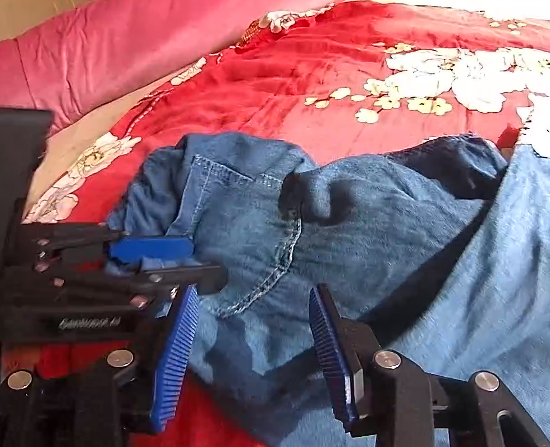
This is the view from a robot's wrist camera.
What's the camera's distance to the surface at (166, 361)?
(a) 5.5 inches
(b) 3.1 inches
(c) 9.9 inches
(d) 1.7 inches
b
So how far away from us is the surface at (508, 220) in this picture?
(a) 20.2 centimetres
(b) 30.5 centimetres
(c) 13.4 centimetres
c
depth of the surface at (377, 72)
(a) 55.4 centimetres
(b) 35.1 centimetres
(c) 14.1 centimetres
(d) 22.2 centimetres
b
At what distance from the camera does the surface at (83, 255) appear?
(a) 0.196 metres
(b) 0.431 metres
a
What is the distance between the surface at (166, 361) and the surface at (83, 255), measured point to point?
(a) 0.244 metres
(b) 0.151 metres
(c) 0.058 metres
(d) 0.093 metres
b
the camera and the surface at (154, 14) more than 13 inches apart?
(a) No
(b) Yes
b
